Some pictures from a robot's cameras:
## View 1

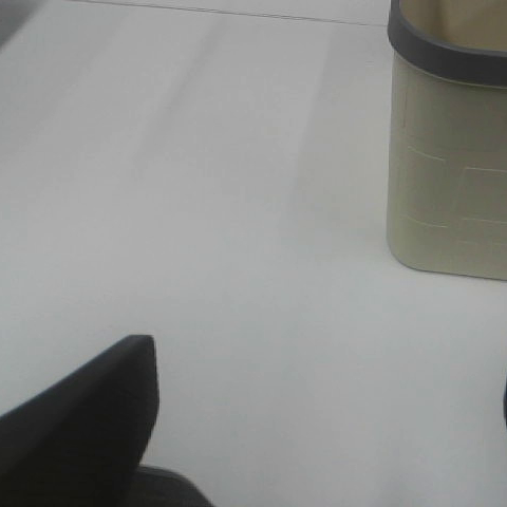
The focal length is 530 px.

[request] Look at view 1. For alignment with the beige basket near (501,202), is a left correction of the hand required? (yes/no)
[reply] no
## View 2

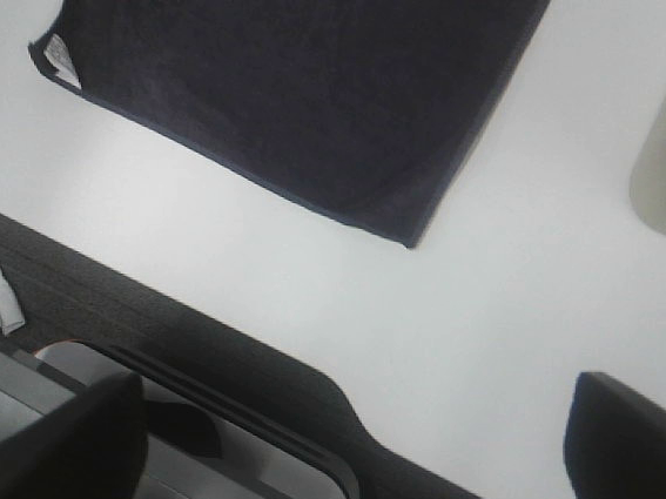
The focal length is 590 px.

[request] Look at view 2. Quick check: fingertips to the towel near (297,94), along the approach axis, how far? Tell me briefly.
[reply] About 32.8 cm, forward only.
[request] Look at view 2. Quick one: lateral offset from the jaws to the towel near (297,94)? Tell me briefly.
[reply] It comes to 3.5 cm left.
